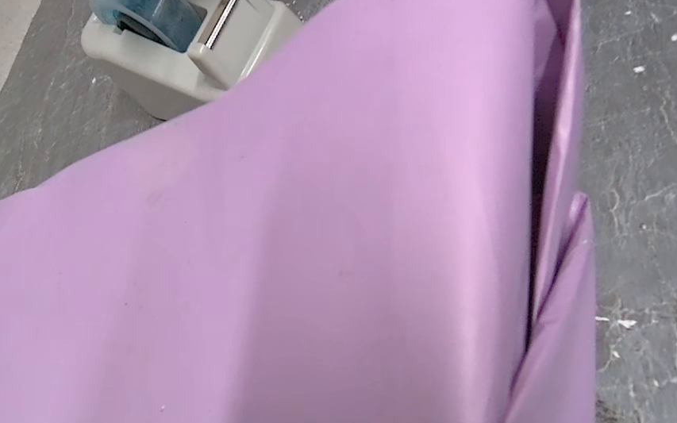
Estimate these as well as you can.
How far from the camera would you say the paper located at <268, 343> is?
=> 8.8 centimetres.
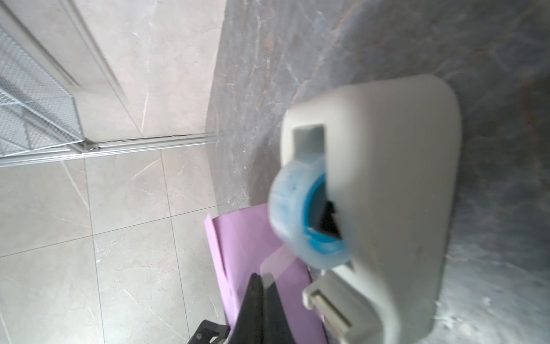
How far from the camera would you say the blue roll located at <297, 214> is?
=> 7.4 centimetres.
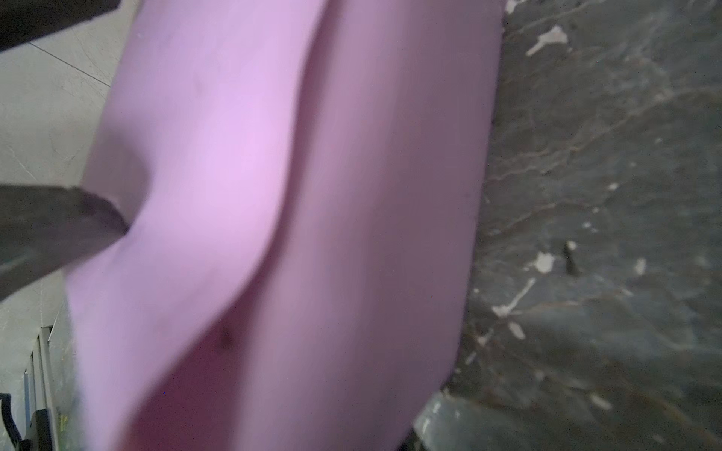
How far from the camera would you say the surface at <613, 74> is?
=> 7.5 centimetres.
